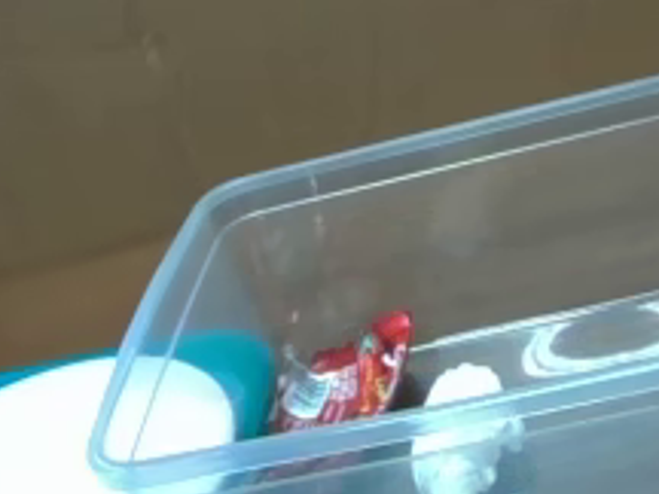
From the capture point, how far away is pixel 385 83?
2.000ft

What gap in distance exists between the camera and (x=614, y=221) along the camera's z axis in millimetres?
431

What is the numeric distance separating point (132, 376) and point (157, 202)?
34.5 cm

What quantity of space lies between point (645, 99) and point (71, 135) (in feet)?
1.227

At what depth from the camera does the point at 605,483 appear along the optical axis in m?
0.274

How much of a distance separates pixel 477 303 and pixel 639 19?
240mm

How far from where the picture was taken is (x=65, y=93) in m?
0.623

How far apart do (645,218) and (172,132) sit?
32.0cm

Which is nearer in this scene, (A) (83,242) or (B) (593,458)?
(B) (593,458)

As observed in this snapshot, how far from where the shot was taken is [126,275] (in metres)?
0.630

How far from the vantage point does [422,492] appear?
0.279m

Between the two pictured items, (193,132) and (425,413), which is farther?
(193,132)

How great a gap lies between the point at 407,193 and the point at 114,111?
0.862 ft

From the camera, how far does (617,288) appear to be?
44.3cm

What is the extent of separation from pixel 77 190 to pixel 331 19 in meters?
0.201

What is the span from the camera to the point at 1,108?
0.631 metres

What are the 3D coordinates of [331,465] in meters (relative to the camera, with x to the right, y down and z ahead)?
(0.001, 0.059, 0.274)

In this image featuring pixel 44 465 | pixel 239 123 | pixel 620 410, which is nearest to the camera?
pixel 620 410

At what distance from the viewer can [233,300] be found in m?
0.422

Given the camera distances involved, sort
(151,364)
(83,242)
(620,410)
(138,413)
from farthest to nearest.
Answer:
(83,242)
(151,364)
(138,413)
(620,410)

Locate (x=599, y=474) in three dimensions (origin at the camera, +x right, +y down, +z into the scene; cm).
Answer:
(7.5, 6.3, 27.1)

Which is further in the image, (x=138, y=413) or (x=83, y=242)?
(x=83, y=242)

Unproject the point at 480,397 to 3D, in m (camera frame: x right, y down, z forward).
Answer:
(0.040, 0.039, 0.258)
